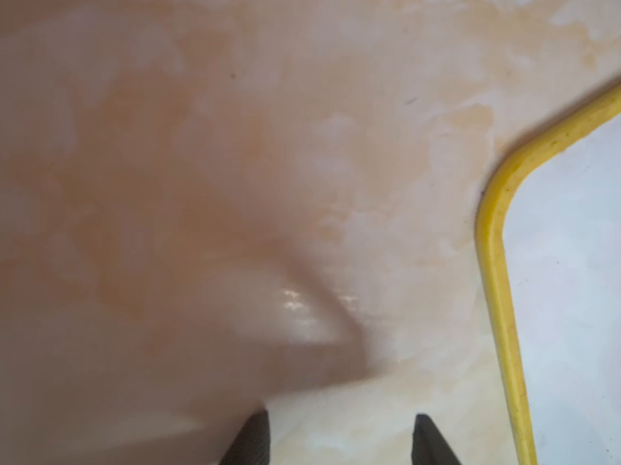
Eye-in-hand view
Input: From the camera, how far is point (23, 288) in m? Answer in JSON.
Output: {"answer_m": 0.069}
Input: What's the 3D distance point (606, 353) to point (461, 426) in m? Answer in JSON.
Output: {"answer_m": 0.077}
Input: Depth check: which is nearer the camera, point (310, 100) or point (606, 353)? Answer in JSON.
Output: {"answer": "point (310, 100)"}
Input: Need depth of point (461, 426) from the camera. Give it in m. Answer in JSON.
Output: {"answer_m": 0.128}
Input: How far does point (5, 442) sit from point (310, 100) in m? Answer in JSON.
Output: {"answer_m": 0.086}
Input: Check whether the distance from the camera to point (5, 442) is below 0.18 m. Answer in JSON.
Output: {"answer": true}
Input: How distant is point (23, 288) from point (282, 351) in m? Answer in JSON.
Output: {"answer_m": 0.052}
